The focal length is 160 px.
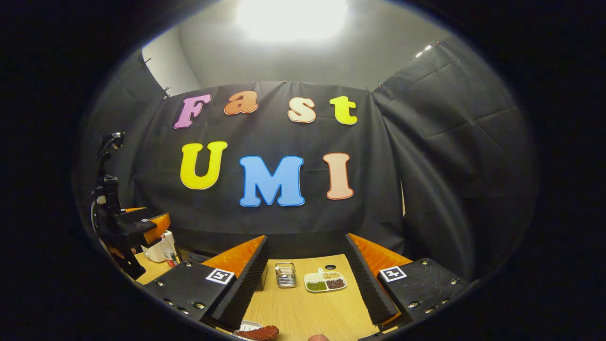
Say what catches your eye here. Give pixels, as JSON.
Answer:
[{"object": "pale wood-grain table", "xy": [307, 310]}, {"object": "food", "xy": [258, 332]}]

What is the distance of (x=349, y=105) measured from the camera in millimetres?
990

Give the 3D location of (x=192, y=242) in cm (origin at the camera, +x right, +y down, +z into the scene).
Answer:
(-66.9, 46.9, 63.2)

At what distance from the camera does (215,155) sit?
0.780 metres

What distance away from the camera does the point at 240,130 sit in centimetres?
83.5

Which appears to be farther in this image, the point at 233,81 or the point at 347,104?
the point at 233,81

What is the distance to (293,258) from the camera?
0.706 metres

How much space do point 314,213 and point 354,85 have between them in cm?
134.8

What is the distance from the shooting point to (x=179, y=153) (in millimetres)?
731

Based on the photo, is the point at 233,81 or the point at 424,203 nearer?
the point at 424,203

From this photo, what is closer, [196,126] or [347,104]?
[196,126]

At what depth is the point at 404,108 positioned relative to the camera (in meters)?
0.762

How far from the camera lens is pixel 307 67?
1.559 m

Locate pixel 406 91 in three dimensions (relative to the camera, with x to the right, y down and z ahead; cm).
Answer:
(69.4, -63.4, 71.1)

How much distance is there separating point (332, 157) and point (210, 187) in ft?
2.397

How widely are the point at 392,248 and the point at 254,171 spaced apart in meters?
0.991

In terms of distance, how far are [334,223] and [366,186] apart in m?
0.313

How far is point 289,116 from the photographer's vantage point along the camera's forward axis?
90.0 centimetres
